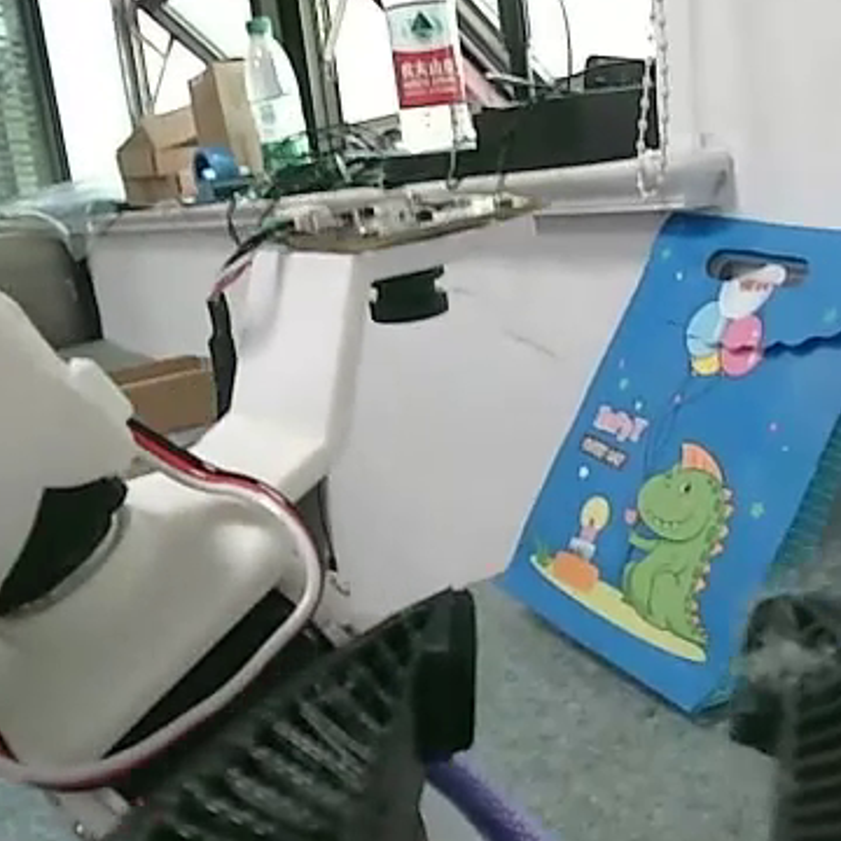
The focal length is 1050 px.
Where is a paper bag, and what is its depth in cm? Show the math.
Position in the image: (730, 461)
Edges: (608, 661), (806, 230)
Size in pixels = sqrt((806 - 608)^2 + (661 - 230)^2) = 474 px
True size: about 25.9 cm
Depth = focal length * true size / size in pixels = 1050 * 25.9 / 474 = 57.4 cm
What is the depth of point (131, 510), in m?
0.158
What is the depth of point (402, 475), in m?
1.112
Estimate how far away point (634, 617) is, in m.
0.574
